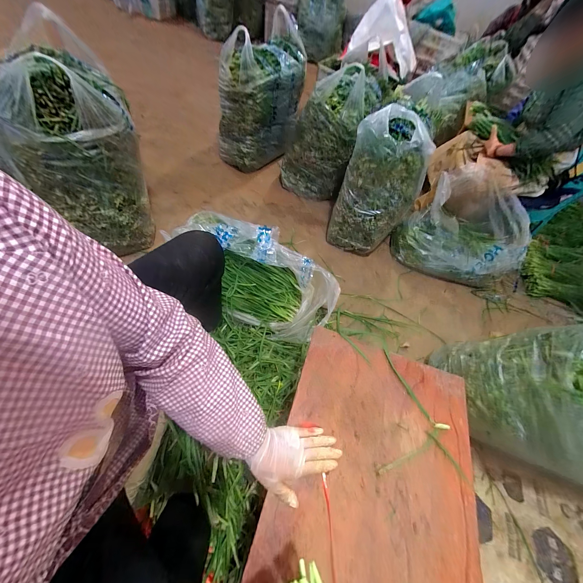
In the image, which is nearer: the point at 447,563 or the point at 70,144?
the point at 447,563

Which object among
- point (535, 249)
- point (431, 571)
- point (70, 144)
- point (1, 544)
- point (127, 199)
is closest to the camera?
point (1, 544)

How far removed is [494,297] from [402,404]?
121.1 centimetres

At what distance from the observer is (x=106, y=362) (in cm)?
24.2

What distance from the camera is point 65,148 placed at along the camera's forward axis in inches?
27.82

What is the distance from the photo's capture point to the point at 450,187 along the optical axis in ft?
4.237

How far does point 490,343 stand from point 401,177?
0.720m

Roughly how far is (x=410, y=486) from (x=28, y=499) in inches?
21.58

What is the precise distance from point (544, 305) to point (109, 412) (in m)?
1.970

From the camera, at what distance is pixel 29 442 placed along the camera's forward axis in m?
0.191

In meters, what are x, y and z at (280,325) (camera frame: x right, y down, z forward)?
(-0.038, 0.120, 0.862)

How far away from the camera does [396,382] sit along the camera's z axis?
0.569 m

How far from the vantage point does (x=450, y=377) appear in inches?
23.38

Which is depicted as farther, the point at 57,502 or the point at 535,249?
the point at 535,249

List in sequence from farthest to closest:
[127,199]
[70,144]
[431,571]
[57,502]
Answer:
[127,199] > [70,144] > [431,571] > [57,502]

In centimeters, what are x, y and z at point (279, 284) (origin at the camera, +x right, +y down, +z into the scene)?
(-4.7, -3.0, 98.1)

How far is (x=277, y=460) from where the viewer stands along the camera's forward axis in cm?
42.2

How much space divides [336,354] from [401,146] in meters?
0.863

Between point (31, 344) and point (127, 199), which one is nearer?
point (31, 344)

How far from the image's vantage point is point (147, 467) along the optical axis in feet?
1.678

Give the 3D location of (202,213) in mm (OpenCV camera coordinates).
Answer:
(-356, -312, 983)

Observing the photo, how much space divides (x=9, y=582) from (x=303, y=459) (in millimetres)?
358

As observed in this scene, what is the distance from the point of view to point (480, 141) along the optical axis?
4.622ft
